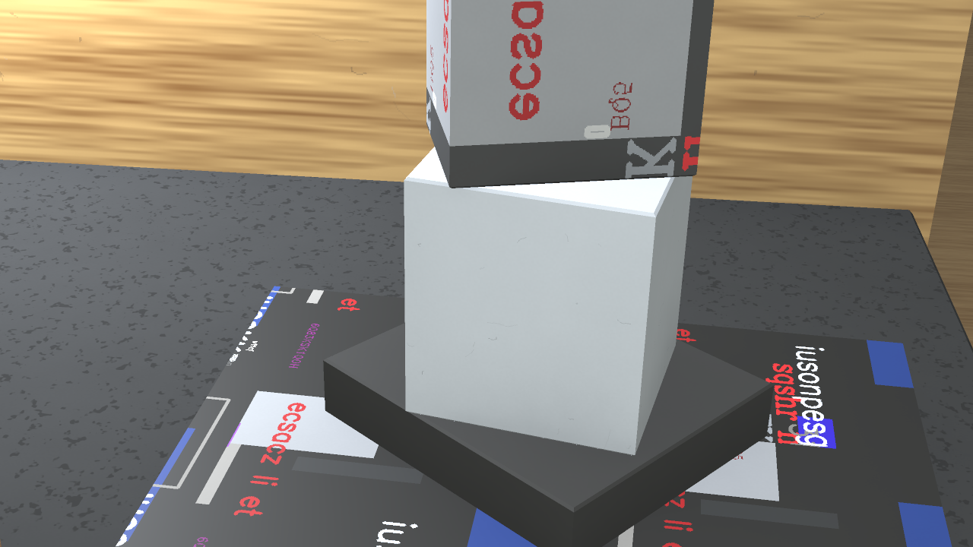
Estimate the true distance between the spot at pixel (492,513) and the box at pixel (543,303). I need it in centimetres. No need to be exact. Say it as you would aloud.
Seven centimetres.
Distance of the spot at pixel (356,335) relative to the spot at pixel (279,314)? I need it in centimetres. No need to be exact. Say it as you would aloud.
Three centimetres.
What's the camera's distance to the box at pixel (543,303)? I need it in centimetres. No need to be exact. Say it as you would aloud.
Thirty-eight centimetres.
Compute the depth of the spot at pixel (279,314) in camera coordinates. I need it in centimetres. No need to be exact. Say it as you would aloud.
Fifty centimetres.
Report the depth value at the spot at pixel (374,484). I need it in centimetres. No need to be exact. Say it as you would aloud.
Forty-one centimetres.
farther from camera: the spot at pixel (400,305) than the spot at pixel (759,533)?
Yep.
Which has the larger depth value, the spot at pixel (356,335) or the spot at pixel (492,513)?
The spot at pixel (356,335).
